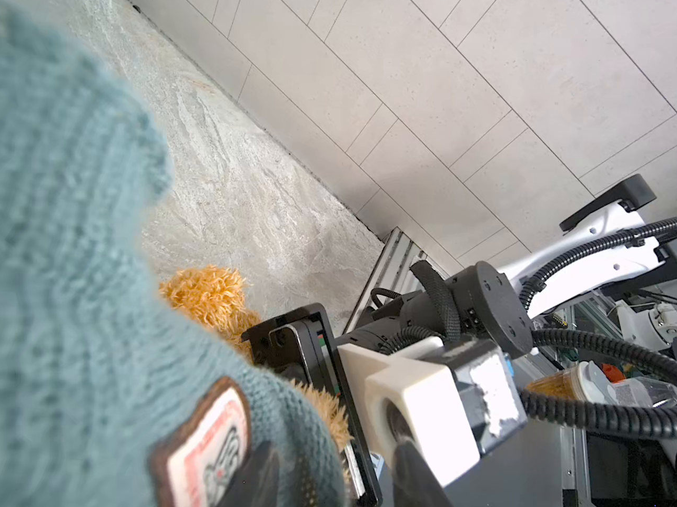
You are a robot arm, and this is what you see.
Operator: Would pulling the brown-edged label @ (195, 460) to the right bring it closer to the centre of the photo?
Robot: Yes
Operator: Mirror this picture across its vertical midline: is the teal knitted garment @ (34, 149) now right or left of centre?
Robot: Right
